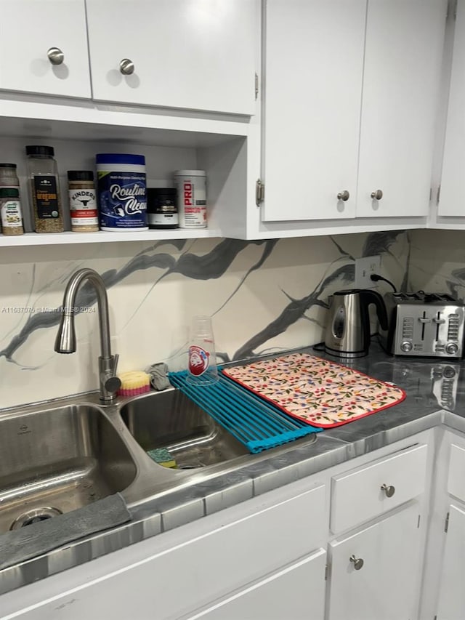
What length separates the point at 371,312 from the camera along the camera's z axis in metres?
1.84

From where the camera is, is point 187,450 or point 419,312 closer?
point 187,450

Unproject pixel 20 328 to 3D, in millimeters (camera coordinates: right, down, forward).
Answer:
(-564, 50, 1200)

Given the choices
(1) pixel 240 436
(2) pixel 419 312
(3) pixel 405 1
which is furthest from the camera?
(2) pixel 419 312

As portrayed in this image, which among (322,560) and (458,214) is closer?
(322,560)

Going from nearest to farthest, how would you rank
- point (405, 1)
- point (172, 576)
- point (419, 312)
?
point (172, 576), point (405, 1), point (419, 312)

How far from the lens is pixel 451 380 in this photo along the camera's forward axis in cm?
141

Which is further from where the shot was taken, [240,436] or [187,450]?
[187,450]

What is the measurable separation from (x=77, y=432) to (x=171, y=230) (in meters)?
0.62

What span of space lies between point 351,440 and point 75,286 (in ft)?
2.46

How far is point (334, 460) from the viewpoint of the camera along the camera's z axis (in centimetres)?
104

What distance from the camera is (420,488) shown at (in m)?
1.25

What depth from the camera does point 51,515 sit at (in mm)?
1090

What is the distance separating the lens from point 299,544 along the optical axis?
1.04 metres

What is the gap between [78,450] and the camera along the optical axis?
1.24 metres

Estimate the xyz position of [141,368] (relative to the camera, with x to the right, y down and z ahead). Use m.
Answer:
(-0.28, 0.18, 1.39)

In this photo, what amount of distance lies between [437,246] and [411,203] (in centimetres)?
45

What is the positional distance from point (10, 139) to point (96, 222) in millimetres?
283

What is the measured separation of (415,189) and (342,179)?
1.04ft

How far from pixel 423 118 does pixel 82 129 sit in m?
1.02

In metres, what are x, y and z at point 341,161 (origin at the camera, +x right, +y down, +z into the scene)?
(0.30, -0.41, 1.25)

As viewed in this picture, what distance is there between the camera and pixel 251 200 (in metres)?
1.15

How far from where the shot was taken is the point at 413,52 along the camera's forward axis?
4.30 ft
